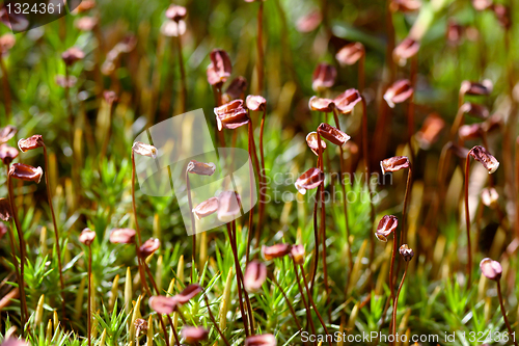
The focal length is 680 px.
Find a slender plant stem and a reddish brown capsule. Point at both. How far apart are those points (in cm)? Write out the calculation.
Slender plant stem: pixel (344, 206), depth ~ 9.2 cm
Reddish brown capsule: pixel (219, 68), depth ~ 9.2 cm
Gap across the image ~ 2.5 cm
Depth gap = 9.2 - 9.2 = 0.0 cm
Straight-line distance = sqrt(gap across the image**2 + depth gap**2) = sqrt(2.5**2 + 0.0**2) = 2.5 cm
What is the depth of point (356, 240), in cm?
10.4
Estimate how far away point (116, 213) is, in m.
0.102
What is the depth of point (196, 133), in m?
0.114
